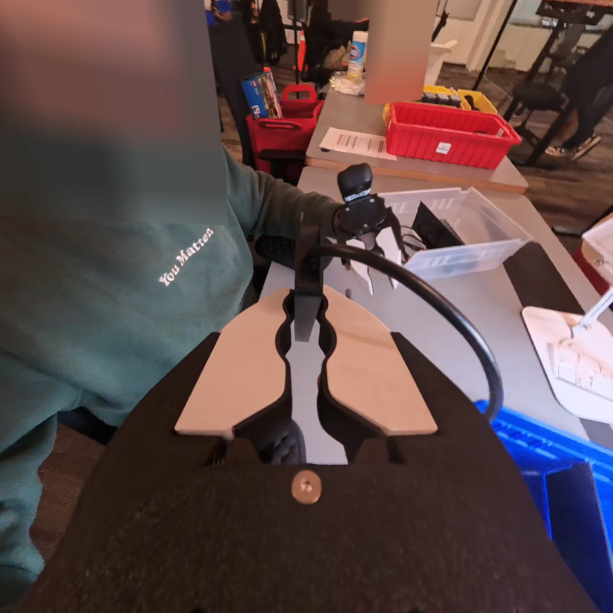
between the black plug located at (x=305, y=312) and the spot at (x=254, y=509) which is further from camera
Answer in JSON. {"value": "black plug located at (x=305, y=312)"}
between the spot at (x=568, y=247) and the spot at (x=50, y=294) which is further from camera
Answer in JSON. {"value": "spot at (x=568, y=247)"}
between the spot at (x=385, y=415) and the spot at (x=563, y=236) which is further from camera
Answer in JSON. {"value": "spot at (x=563, y=236)"}
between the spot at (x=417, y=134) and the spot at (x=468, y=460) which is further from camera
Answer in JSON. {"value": "spot at (x=417, y=134)"}
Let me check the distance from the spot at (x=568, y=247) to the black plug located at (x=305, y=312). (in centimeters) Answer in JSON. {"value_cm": 281.4}
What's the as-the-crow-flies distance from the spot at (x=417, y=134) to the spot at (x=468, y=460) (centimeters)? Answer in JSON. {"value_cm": 106.8}
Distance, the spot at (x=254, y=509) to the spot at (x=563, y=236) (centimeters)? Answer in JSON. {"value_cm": 303.1}
